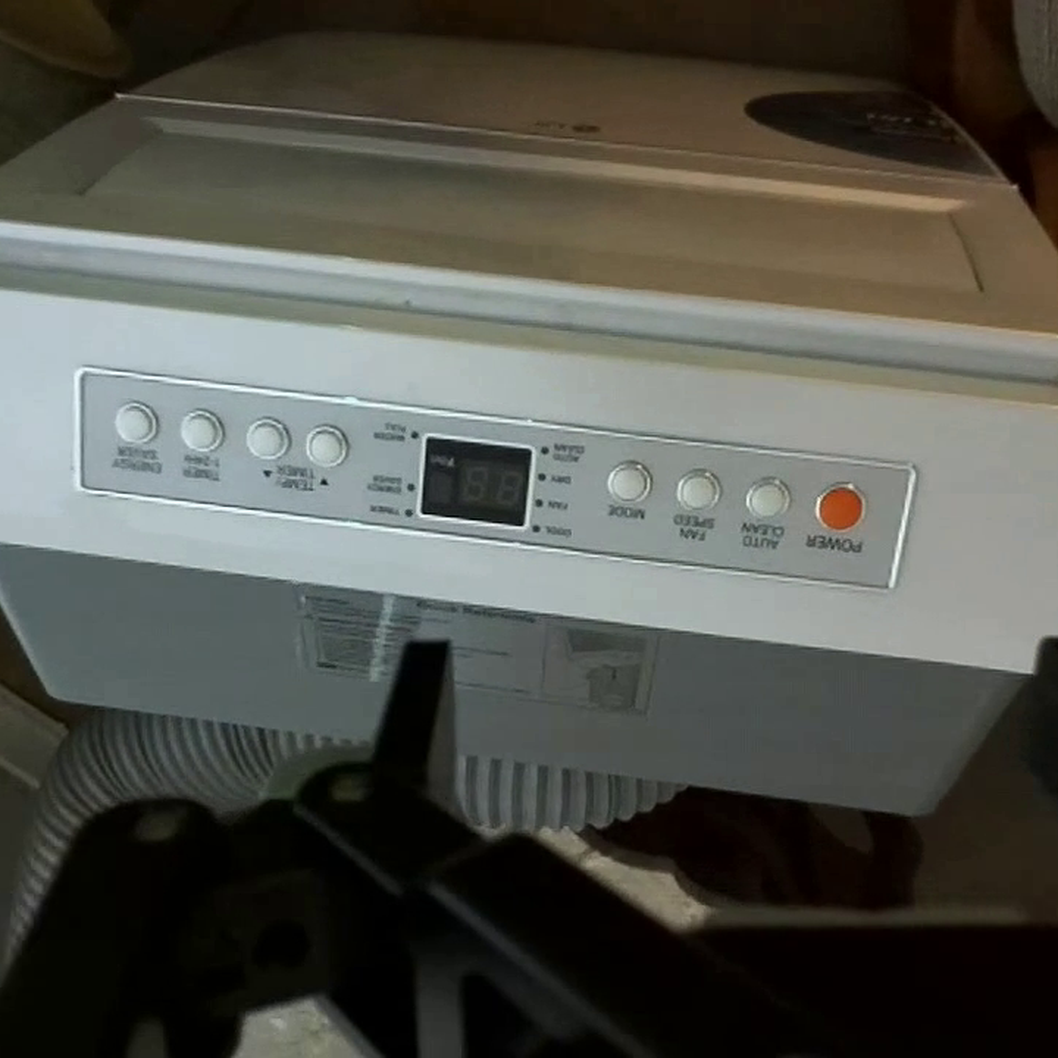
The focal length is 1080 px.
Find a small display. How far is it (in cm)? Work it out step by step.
Position in the image: (476, 481)
Edges: (421, 476), (528, 487)
Size in pixels = sqrt((528 - 421)^2 + (487 - 476)^2) = 108 px
Real size ≈ 4.0 cm
Depth = focal length * real size / size in pixels = 1080 * 4.0 / 108 = 40.0 cm
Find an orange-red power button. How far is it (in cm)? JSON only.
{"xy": [841, 507], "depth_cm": 39.3}
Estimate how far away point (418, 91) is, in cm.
60.2
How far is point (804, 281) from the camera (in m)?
0.40
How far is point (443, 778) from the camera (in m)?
0.14
